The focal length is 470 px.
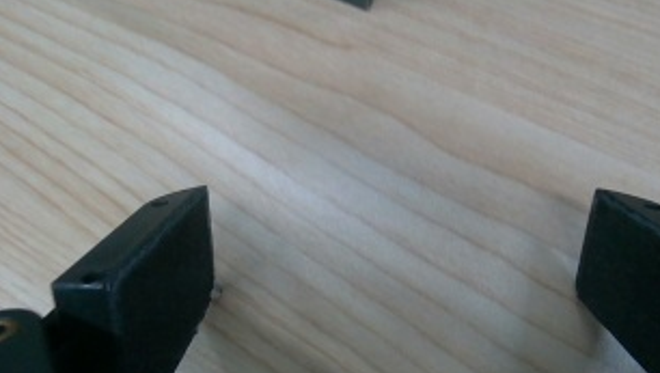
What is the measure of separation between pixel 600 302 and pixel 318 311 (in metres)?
0.056

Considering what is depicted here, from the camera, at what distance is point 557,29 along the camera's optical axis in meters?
0.136

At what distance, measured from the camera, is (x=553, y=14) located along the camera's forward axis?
0.456 feet

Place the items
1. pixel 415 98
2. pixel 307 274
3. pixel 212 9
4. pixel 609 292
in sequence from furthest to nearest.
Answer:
pixel 212 9
pixel 415 98
pixel 307 274
pixel 609 292

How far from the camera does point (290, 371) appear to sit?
0.096 meters

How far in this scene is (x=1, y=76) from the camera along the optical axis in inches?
5.50

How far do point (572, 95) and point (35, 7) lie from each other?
165 millimetres

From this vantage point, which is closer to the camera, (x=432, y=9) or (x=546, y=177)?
(x=546, y=177)

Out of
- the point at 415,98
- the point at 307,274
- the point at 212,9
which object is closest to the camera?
the point at 307,274

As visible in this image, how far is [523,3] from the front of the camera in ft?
0.464

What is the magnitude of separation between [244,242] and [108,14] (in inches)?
3.63

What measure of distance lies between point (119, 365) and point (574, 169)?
0.348 ft

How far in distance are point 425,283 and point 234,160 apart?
0.057 metres

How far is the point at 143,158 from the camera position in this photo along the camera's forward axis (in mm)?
123

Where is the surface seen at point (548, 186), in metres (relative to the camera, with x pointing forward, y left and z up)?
(0.112, -0.053, 0.000)

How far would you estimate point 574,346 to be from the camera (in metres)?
0.095

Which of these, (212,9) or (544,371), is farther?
(212,9)

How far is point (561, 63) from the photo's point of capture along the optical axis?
130 mm

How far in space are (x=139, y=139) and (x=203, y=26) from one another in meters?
0.042

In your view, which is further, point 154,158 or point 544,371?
point 154,158

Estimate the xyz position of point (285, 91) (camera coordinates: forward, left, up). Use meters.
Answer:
(0.131, 0.012, 0.026)

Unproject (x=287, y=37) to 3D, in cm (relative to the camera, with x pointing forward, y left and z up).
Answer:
(14.0, 1.2, 4.4)

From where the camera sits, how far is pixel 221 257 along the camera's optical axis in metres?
0.109
